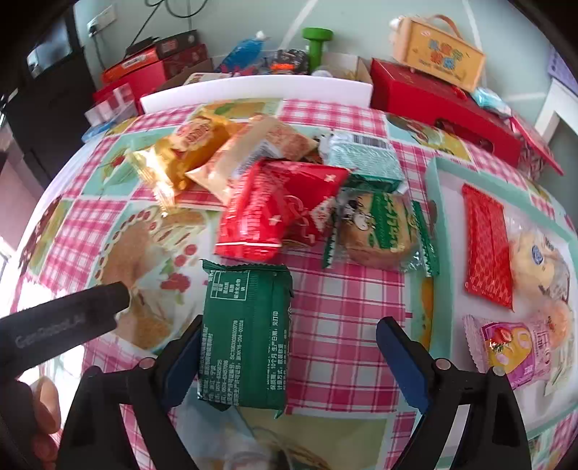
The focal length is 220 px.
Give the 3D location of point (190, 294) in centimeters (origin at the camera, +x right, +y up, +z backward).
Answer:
(-6.5, -2.5, -13.0)

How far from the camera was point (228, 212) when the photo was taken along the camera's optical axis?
0.392ft

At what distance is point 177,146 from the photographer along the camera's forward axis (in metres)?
0.14

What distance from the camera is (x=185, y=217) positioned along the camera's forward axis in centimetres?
16.0

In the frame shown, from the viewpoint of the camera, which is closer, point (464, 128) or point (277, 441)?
point (277, 441)

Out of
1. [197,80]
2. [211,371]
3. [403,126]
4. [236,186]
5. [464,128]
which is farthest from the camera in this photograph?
[197,80]

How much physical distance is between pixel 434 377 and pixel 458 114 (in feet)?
1.40

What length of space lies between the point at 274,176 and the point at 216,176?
0.05 meters

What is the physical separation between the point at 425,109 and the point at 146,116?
0.46 m

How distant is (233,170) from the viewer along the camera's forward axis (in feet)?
0.44

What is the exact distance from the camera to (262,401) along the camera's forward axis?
81mm

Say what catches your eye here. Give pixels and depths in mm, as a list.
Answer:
- desk (343, 307): 128 mm
- green foil packet (246, 336): 95 mm
- teal tray (439, 231): 132 mm

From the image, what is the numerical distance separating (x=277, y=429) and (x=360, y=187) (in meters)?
0.17

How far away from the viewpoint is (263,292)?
0.11 m

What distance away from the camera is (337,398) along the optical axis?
0.10m

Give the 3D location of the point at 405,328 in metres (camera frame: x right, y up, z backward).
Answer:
(0.070, -0.046, -0.120)

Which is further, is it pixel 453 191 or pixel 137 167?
pixel 453 191

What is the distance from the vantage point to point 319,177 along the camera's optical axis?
0.11 metres
